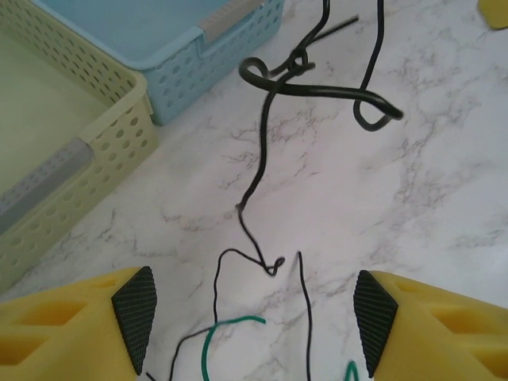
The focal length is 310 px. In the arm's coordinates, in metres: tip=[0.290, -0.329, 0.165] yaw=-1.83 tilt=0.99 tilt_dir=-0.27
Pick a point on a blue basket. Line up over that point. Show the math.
Blue basket: at (184, 44)
Spot straight below the gripper: (252, 323)
Gap right in the image ≈ -0.057 m
Gap up in the image ≈ 0.192 m
Image right, in the arm's axes = (cos(yaw), sin(yaw)) = (cos(-1.83), sin(-1.83)) = (-0.256, -0.967)
Image up, in the arm's axes = (-sin(yaw), cos(yaw)) = (0.967, -0.256)
Move = gap right · image right + gap up · image up = -0.057 · (-0.256, -0.967) + 0.192 · (0.967, -0.256) = (0.200, 0.006) m
Target = tip + move = (0.290, -0.329) + (0.200, 0.006) = (0.490, -0.323) m
Distance to move = √(0.200² + 0.006²) = 0.200 m
Lined up already (within 0.02 m)? 0.200 ≥ 0.02, so no
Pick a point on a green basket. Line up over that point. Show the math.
Green basket: at (75, 106)
Spot straight below the gripper: (252, 323)
Gap right in the image ≈ -0.182 m
Gap up in the image ≈ 0.195 m
Image right, in the arm's axes = (cos(yaw), sin(yaw)) = (cos(-1.83), sin(-1.83)) = (-0.256, -0.967)
Image up, in the arm's axes = (-sin(yaw), cos(yaw)) = (0.967, -0.256)
Move = gap right · image right + gap up · image up = -0.182 · (-0.256, -0.967) + 0.195 · (0.967, -0.256) = (0.235, 0.126) m
Target = tip + move = (0.290, -0.329) + (0.235, 0.126) = (0.525, -0.203) m
Distance to move = √(0.235² + 0.126²) = 0.267 m
Lined up already (within 0.02 m)? 0.267 ≥ 0.02, so no
